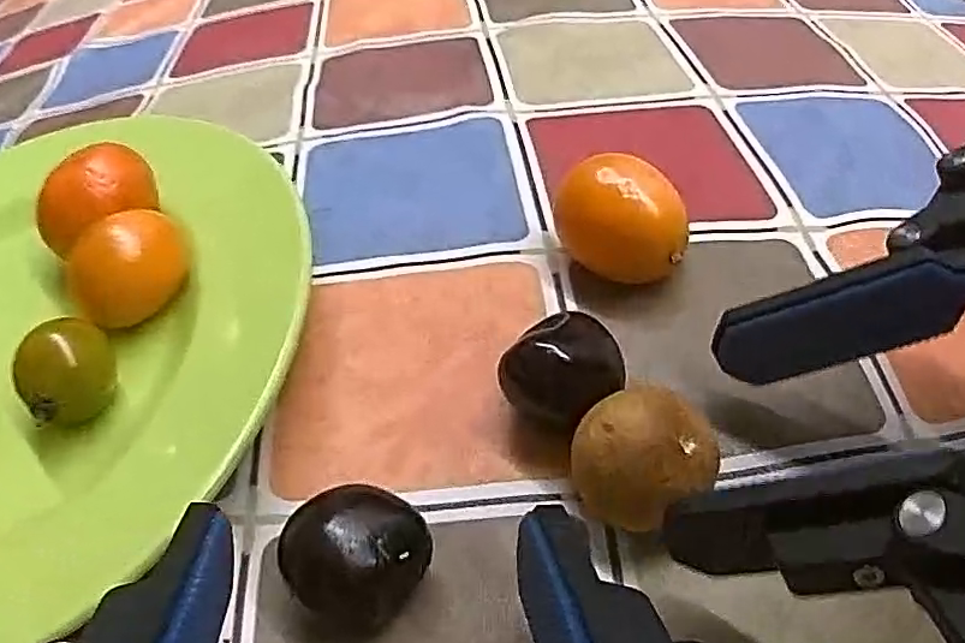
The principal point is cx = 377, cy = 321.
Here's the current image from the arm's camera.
quick one: x, y, z of the dark plum from the camera in millimetres? axes x right, y down, z forward.
(-3, 41, 127)
